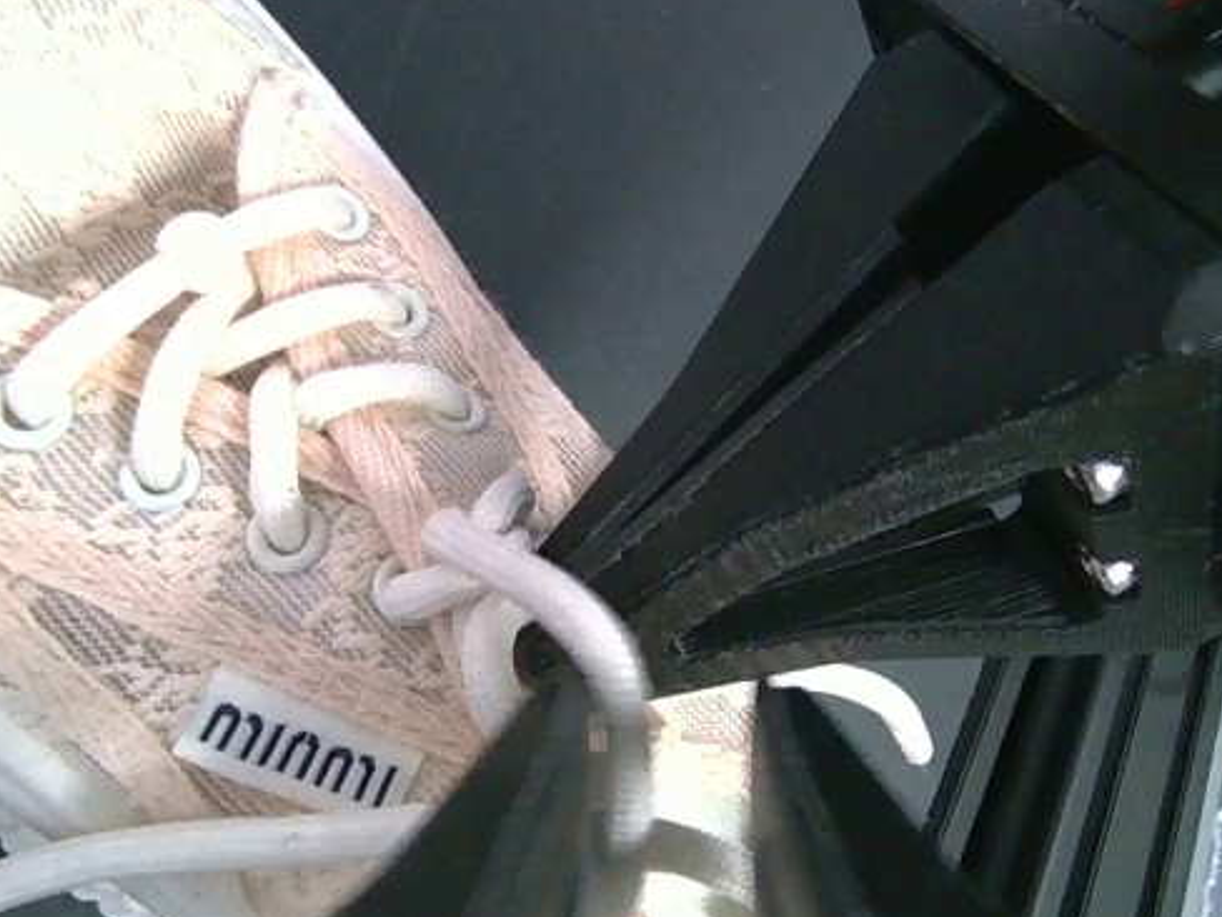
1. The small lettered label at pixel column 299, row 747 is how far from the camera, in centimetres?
Approximately 10.6 cm
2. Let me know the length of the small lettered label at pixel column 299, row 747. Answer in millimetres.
Approximately 24 mm
